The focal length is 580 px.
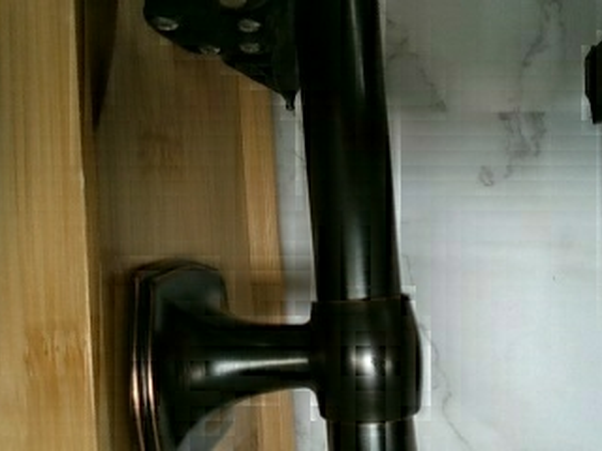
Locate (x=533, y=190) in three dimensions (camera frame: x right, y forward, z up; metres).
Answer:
(0.086, 0.211, 0.013)

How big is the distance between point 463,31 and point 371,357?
0.470ft

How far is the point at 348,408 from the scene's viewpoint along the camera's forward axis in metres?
0.133

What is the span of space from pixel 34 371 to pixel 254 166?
0.122 metres

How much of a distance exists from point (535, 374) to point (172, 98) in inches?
6.20

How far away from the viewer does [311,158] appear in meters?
0.144

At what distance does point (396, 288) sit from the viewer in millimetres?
139

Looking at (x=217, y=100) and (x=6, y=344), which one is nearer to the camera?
(x=6, y=344)

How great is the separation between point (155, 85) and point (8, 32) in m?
0.043

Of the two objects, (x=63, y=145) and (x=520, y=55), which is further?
(x=520, y=55)

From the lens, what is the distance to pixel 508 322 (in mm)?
212

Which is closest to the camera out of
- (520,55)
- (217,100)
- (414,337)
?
(414,337)

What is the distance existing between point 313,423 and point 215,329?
10.4 centimetres

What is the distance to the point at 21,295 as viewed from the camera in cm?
11.1

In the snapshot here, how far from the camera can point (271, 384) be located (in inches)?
5.59

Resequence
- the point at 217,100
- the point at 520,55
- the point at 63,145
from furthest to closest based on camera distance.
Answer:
the point at 520,55, the point at 217,100, the point at 63,145

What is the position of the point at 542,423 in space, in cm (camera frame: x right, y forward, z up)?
(8.7, 20.8, -7.2)

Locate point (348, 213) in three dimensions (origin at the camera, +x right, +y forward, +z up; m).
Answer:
(0.011, 0.138, 0.003)

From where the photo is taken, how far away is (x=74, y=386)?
0.354ft

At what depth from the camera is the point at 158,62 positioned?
6.05 inches

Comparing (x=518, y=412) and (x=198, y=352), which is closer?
(x=198, y=352)

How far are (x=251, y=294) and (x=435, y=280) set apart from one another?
7.0 centimetres

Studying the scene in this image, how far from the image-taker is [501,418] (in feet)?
0.694
